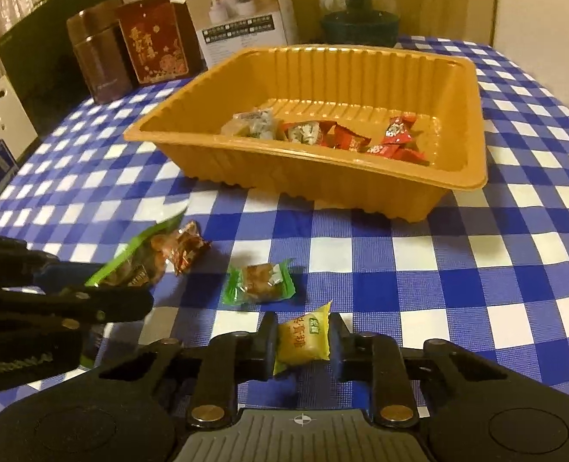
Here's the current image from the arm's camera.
Distance of the surface at (57,339) from the lens in centimeters?
Answer: 9.2
How far is the surface at (142,234) from me, looking through this camera in centimeters?
Answer: 17.1
Along the viewing direction, how far away is the surface at (296,14) in centimeters?
Answer: 49.5
At what distance from the camera does the surface at (411,1) appear in centimeters?
Answer: 45.1
Work out whether the surface at (541,172) or the surface at (385,177) is the more distant one.
Answer: surface at (541,172)
